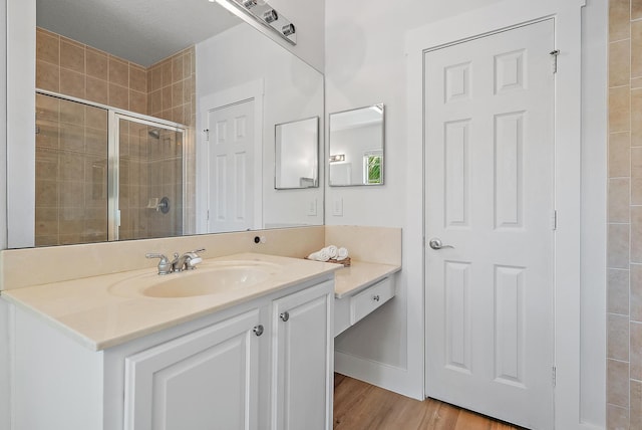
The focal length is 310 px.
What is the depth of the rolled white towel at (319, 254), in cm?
181.0
